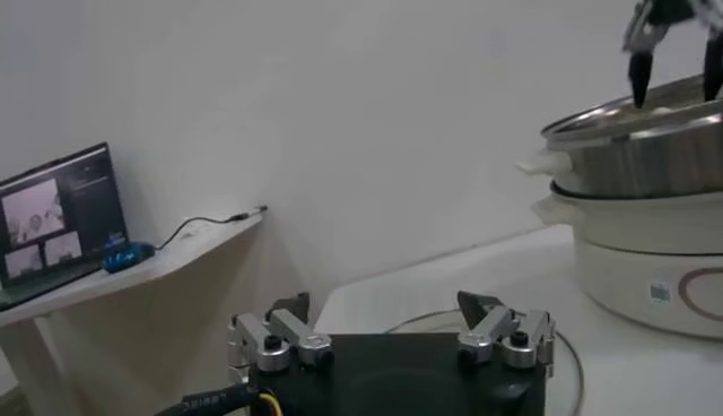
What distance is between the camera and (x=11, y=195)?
0.84m

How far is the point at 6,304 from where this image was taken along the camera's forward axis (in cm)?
58.2

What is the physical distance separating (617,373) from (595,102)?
1.809 ft

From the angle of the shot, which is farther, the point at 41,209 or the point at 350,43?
the point at 41,209

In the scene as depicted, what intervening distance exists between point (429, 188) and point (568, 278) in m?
0.32

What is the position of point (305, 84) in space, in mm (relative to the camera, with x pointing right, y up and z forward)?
(-114, 264, 758)

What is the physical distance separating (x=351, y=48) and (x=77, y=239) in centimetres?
71.8

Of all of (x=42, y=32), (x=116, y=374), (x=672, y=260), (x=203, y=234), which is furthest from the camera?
(x=116, y=374)

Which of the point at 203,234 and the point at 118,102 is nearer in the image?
the point at 203,234

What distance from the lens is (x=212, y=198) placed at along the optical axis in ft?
2.71

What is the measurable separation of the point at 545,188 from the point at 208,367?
871mm

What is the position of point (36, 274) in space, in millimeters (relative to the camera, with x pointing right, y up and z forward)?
(-721, -133, 819)

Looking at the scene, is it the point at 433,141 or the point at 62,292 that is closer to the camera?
the point at 62,292

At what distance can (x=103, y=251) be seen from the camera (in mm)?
797

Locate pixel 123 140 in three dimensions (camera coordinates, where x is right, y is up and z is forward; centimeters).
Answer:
(-53.2, 16.4, 82.6)

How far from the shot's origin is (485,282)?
607 mm

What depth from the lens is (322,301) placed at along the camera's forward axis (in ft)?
2.77

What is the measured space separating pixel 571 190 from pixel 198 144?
720 mm

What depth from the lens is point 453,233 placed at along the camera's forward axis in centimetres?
78.5

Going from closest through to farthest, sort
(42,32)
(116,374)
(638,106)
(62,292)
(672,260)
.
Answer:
(672,260)
(638,106)
(62,292)
(42,32)
(116,374)

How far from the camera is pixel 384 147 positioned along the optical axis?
0.77m

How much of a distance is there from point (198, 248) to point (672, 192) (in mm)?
596

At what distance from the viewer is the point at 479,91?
724mm
